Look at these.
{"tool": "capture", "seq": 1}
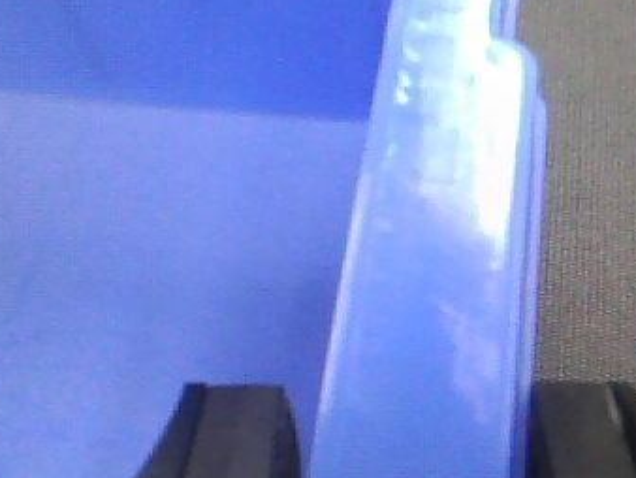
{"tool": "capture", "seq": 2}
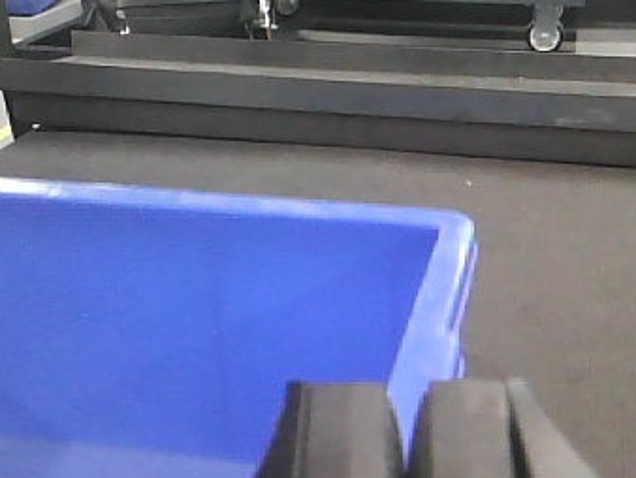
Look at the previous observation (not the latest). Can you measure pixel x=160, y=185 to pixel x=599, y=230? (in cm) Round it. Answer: 16
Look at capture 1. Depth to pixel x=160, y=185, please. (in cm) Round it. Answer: 33
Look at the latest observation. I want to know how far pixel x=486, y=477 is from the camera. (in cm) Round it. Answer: 10
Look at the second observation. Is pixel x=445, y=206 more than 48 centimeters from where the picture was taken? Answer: yes
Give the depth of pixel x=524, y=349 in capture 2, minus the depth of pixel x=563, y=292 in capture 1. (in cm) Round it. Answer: 34
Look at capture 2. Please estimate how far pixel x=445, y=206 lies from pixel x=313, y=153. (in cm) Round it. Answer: 21
